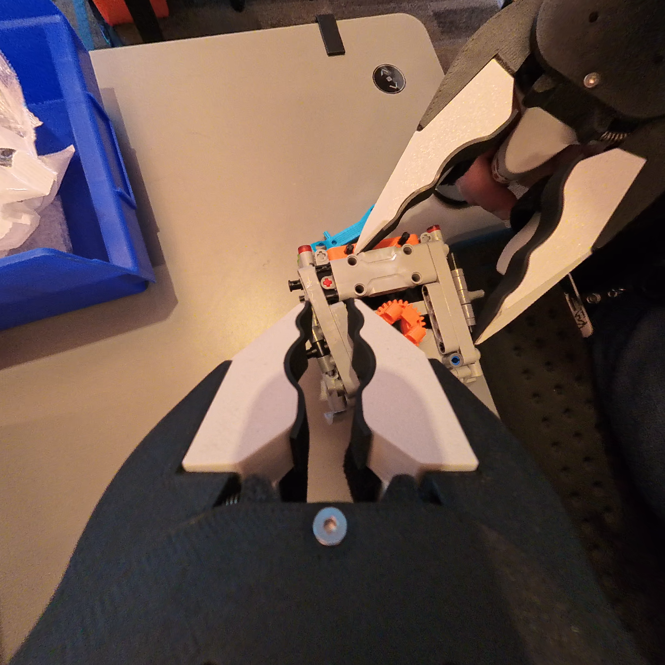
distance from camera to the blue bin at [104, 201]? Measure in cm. 18.8
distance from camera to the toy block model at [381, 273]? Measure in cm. 15.2
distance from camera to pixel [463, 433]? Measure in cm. 6.9
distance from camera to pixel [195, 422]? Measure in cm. 7.2
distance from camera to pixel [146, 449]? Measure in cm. 6.6
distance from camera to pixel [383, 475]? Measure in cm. 7.2
